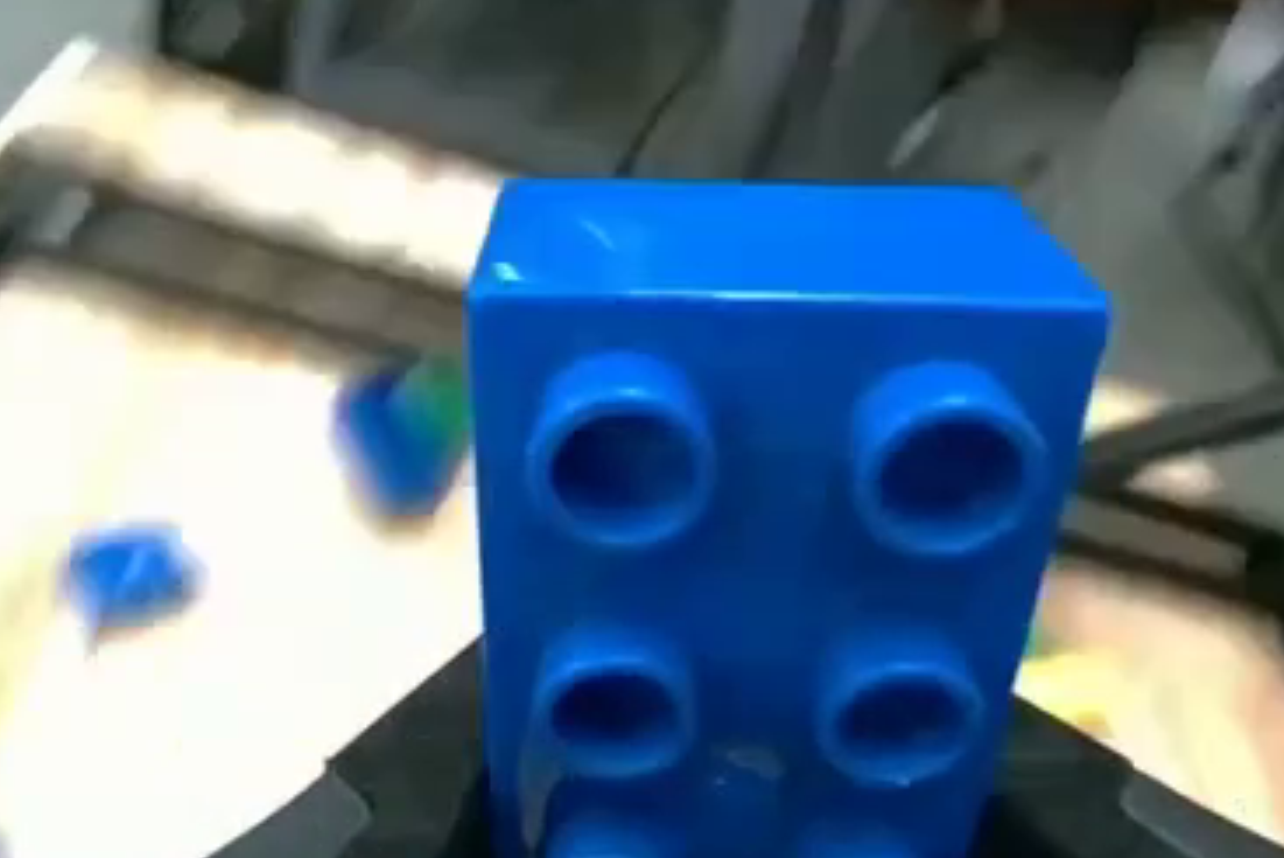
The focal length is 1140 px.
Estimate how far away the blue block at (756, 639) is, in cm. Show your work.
True size: about 3.1 cm
Opposite edges: (483, 633), (1022, 646)
Size in pixels = sqrt((1022 - 483)^2 + (646 - 633)^2) = 539 px
Depth = focal length * true size / size in pixels = 1140 * 3.1 / 539 = 6.6 cm
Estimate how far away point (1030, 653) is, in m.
0.575
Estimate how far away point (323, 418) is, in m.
0.526
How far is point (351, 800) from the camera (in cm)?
7.0
